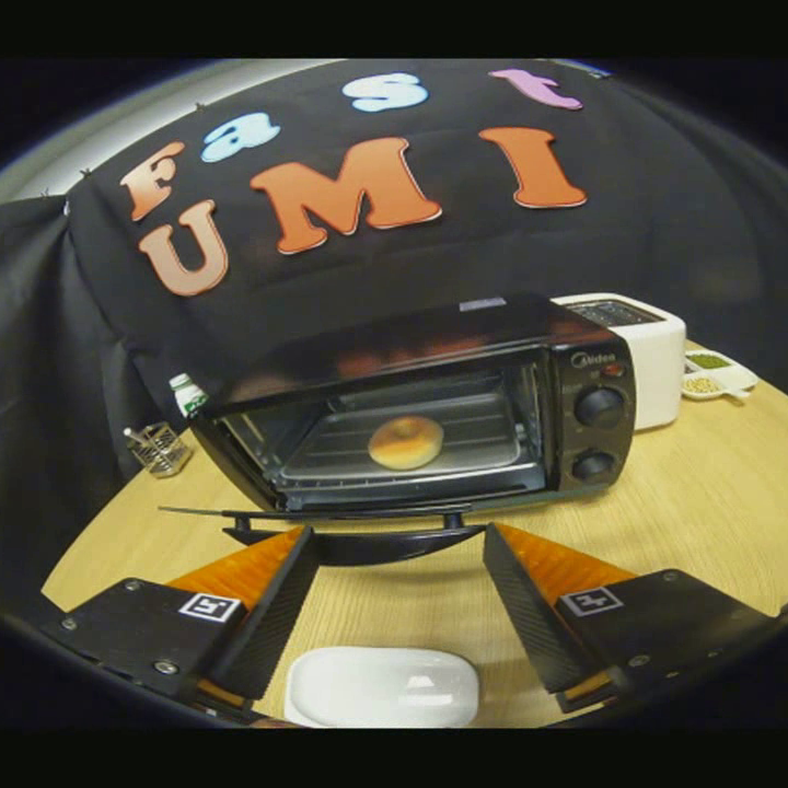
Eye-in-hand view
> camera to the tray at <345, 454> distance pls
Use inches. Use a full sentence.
Along the camera's viewing axis, the tray at <345, 454> is 14.4 inches out.
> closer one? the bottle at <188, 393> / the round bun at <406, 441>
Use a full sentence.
Of the bottle at <188, 393> and the round bun at <406, 441>, the one in front from the camera's view is the round bun.
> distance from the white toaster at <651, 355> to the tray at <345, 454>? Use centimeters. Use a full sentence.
distance from the white toaster at <651, 355> to the tray at <345, 454> is roughly 34.2 centimeters
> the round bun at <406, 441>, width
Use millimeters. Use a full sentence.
Edge to edge, the round bun at <406, 441> spans 73 millimeters.
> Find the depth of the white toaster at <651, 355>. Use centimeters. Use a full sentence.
The white toaster at <651, 355> has a depth from the camera of 29.7 centimeters.
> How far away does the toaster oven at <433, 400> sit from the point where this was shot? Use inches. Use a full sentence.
From the viewpoint of this photo, the toaster oven at <433, 400> is 17.4 inches away.
